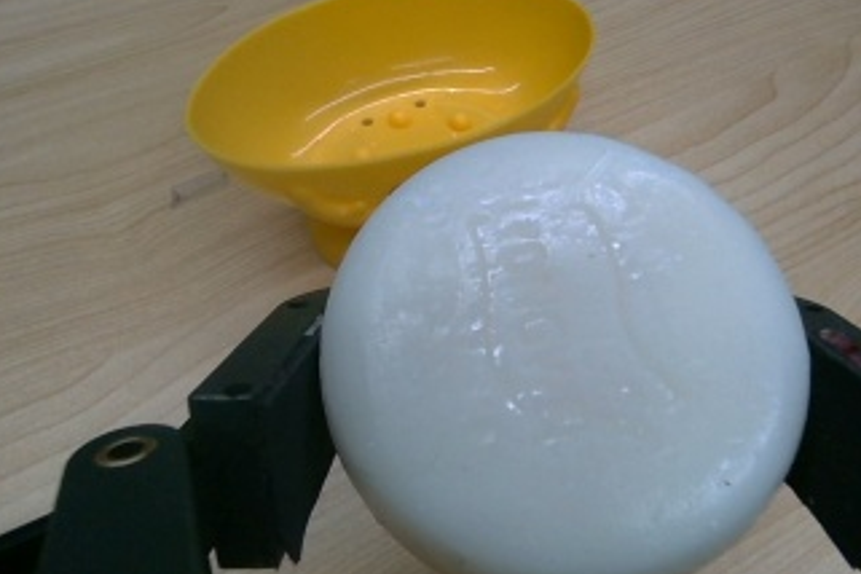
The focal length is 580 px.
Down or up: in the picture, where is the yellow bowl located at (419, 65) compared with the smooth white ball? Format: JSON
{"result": "up"}

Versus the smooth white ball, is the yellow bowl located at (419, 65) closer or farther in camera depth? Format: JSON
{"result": "farther"}

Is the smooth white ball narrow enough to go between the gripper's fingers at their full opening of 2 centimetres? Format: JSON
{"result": false}

